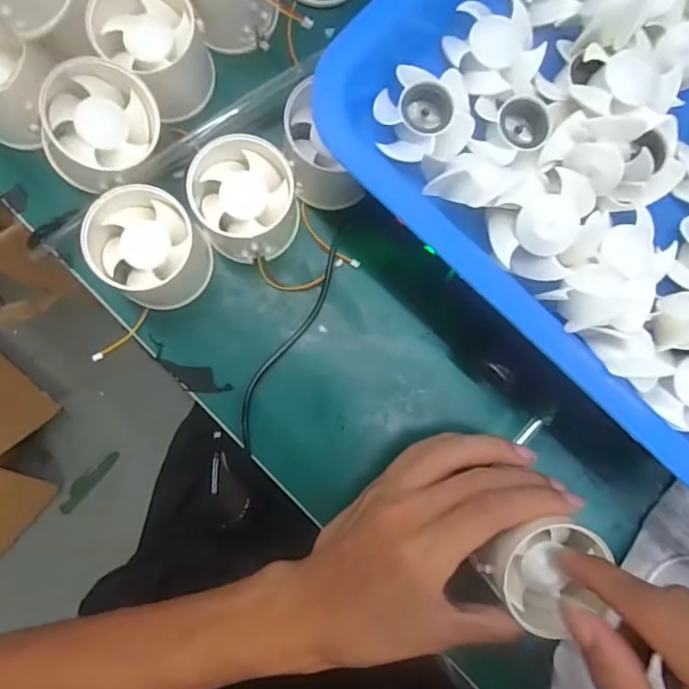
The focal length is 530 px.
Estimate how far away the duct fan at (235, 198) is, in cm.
28.6
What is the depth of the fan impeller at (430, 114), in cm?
23.8
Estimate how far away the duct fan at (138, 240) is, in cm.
27.9
